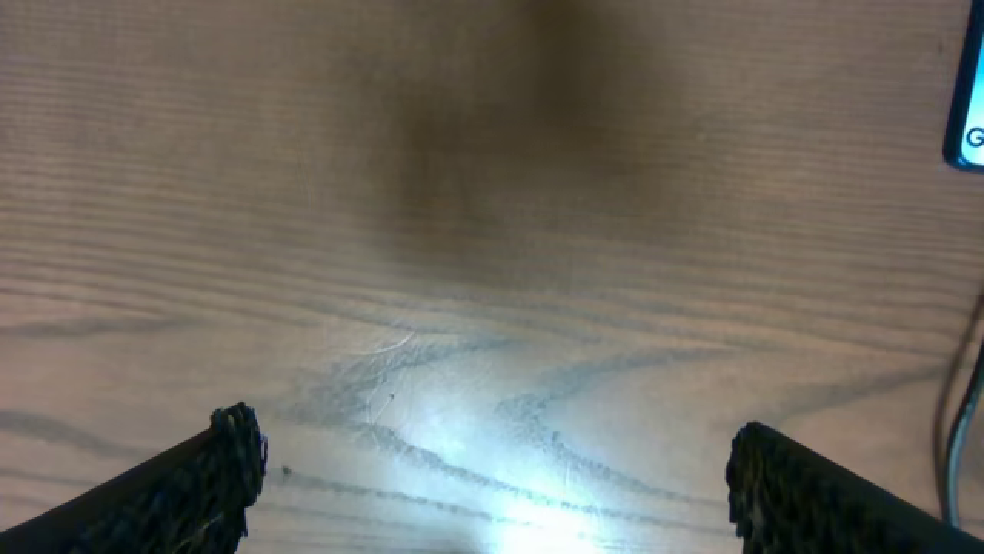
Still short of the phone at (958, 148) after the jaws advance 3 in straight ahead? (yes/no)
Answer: yes
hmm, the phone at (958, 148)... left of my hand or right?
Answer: Right, judging by the image.
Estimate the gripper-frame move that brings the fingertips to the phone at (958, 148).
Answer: Shift 8.3 in right, 1.0 in up and 6.2 in forward.
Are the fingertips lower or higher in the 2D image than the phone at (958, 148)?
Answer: In the 2D image, the fingertips appear lower than the phone at (958, 148).
